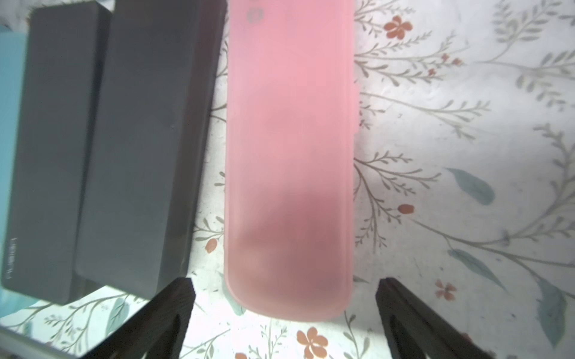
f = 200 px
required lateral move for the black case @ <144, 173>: left
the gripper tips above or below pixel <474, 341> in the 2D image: above
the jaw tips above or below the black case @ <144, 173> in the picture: below
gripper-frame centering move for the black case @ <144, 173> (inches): left by 3.5, up by 1.3
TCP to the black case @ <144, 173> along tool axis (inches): 2.0
